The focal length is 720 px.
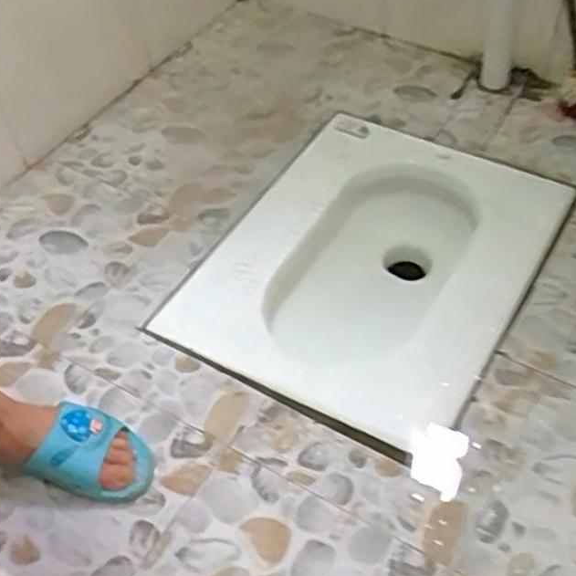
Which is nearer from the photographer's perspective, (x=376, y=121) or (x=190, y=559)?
(x=190, y=559)

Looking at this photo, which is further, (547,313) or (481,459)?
(547,313)

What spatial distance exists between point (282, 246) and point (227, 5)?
0.667 m

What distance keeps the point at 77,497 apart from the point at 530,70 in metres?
1.050

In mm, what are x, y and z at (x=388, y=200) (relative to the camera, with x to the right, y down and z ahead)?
(179, -155, 1286)

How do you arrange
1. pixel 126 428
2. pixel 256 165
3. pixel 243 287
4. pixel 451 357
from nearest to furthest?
pixel 126 428 → pixel 451 357 → pixel 243 287 → pixel 256 165

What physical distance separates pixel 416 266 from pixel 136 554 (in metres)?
0.711

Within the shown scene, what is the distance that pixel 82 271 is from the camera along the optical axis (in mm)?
1104

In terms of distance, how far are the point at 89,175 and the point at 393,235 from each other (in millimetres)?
529

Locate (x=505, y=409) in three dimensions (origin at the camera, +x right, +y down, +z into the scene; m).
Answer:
(0.276, 0.154, 0.894)

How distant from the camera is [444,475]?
841 mm

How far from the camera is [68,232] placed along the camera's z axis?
115.1 centimetres

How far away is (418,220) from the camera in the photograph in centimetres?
125.9

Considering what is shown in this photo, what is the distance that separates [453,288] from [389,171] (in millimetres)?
254

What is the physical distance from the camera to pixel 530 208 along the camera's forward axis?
1.179 metres

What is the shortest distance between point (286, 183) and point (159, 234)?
0.223m

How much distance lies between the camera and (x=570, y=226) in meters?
1.119

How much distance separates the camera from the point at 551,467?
0.830 meters

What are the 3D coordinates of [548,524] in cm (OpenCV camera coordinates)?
(29.1, 26.4, 77.9)

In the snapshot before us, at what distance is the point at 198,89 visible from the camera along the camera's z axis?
140.8 centimetres

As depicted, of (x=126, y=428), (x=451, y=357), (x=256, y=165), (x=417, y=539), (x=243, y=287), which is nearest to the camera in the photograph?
(x=417, y=539)

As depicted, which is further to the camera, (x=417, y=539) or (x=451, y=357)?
(x=451, y=357)

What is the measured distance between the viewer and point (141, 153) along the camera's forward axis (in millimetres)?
1272
